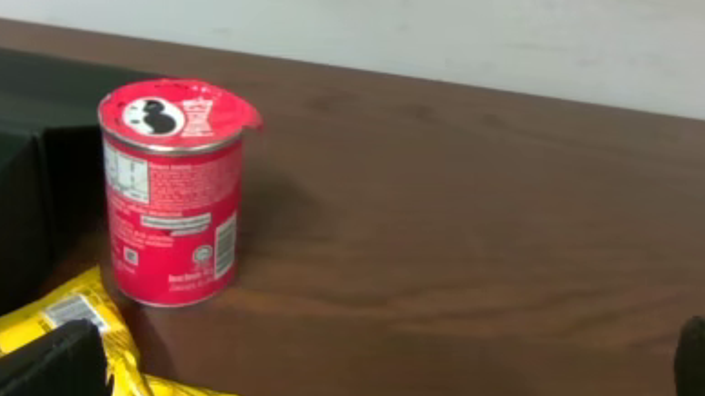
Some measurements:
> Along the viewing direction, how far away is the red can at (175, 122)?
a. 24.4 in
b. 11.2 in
b. 11.2 in
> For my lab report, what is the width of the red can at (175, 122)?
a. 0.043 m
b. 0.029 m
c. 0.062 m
c. 0.062 m
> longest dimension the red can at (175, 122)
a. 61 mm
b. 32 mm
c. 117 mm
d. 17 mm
c. 117 mm
